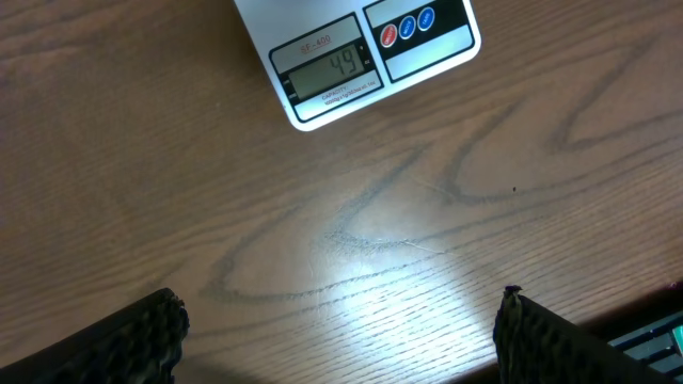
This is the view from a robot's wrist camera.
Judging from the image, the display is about 5cm long.
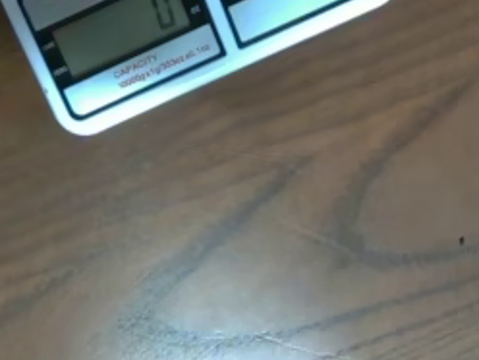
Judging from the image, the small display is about 5cm long.
